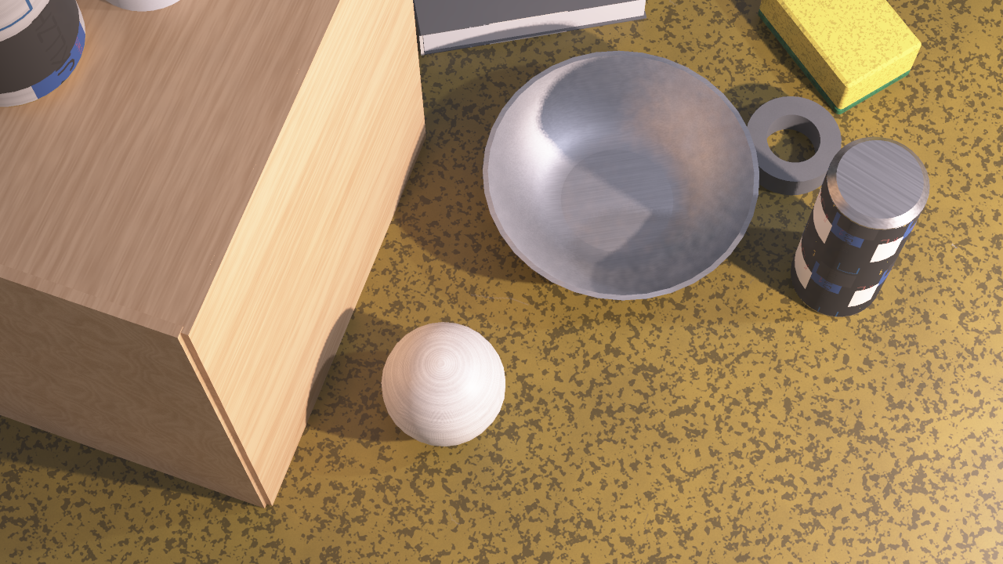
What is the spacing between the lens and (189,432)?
2.819 ft

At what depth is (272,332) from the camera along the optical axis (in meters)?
0.844

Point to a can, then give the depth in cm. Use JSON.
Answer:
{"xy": [859, 225], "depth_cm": 88.8}

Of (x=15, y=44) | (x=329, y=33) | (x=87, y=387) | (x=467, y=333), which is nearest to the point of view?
(x=15, y=44)

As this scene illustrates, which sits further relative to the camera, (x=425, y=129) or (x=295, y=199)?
(x=425, y=129)

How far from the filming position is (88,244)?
2.390 feet

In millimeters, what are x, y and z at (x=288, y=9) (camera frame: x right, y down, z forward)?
(-95, -122, 771)

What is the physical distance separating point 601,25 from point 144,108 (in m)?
0.403

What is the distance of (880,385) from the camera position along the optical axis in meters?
0.991

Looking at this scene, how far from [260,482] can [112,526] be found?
0.334 feet

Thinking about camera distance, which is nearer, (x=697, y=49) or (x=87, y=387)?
(x=87, y=387)

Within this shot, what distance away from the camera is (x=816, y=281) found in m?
0.972

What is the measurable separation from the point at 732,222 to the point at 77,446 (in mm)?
395

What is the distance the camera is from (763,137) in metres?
1.030

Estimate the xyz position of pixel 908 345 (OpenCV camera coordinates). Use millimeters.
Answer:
(236, 37, 1000)

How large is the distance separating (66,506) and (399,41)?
32.1 centimetres

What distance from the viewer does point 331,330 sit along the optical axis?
97.0 cm

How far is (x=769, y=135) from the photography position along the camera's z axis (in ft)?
3.444
